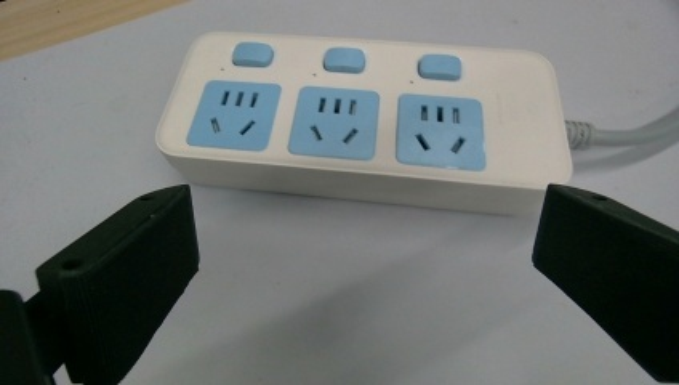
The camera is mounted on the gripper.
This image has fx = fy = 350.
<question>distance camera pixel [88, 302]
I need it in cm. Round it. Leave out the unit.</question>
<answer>6</answer>
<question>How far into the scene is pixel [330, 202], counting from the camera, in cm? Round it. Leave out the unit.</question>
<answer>16</answer>
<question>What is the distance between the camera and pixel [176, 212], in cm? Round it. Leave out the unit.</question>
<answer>8</answer>
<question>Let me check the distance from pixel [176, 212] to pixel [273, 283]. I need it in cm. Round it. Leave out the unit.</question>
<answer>7</answer>
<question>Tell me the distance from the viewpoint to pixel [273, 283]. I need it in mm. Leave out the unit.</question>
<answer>143</answer>
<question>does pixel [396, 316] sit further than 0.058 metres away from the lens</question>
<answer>Yes.</answer>
